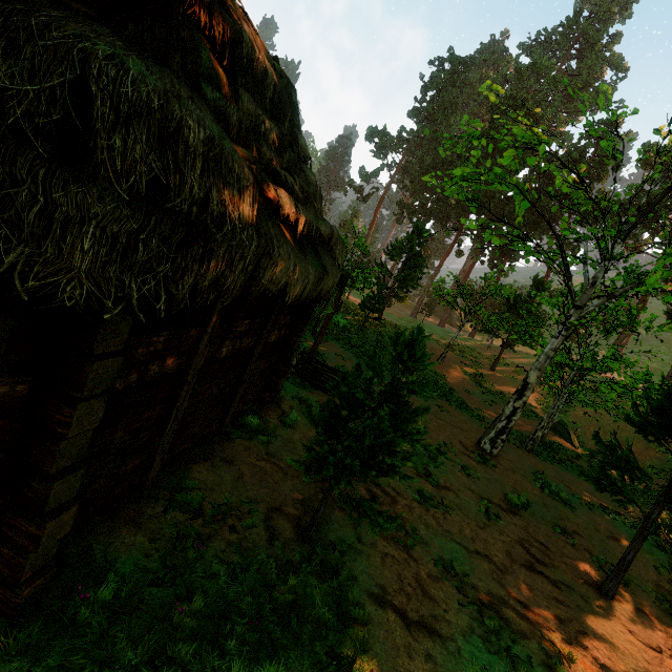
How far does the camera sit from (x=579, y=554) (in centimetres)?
885

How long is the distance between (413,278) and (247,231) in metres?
24.8

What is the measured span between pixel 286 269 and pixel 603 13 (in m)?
76.1

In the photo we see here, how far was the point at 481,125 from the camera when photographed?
11047 mm

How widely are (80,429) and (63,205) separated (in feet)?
5.82

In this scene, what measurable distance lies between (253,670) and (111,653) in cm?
135

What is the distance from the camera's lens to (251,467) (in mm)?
6262

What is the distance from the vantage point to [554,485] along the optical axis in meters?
11.8

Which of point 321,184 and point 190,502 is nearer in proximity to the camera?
point 190,502

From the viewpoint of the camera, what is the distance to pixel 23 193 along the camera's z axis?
72.4 inches

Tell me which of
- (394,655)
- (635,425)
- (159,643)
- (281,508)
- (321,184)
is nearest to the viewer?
(159,643)

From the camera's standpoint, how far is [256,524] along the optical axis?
512 centimetres

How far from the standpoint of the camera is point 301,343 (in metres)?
15.1

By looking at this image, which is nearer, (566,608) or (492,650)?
(492,650)

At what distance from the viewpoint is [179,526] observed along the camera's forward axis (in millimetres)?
4523

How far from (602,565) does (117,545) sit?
37.1ft

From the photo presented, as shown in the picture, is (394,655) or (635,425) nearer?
(394,655)

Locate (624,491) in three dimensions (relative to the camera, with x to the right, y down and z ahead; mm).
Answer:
(7238, 3916, 8438)

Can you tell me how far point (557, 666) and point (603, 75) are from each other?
80855 millimetres

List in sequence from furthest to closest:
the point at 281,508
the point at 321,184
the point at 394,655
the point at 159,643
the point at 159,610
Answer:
the point at 321,184 → the point at 281,508 → the point at 394,655 → the point at 159,610 → the point at 159,643

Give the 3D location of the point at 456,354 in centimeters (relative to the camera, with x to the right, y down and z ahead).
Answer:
(1075, 164, 3005)

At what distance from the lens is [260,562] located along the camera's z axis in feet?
14.6

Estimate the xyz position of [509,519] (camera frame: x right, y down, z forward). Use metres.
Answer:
(4.71, 4.97, 9.11)
